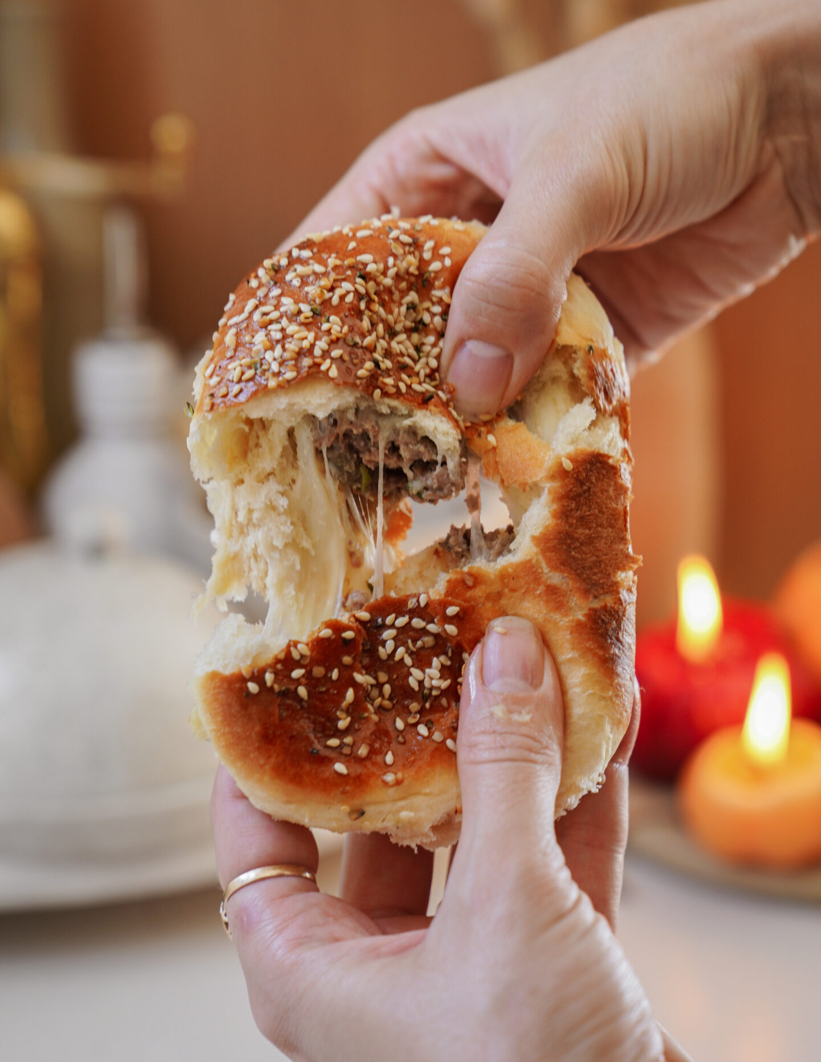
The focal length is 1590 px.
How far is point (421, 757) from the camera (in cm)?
31.5
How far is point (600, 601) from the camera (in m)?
0.317
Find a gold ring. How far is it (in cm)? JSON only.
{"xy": [260, 877], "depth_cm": 33.1}
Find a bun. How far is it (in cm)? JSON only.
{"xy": [317, 521], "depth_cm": 33.7}
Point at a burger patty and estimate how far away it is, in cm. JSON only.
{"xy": [397, 462], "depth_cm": 32.4}
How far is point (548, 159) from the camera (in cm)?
33.7
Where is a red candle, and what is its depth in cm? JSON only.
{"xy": [704, 670], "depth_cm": 48.5}
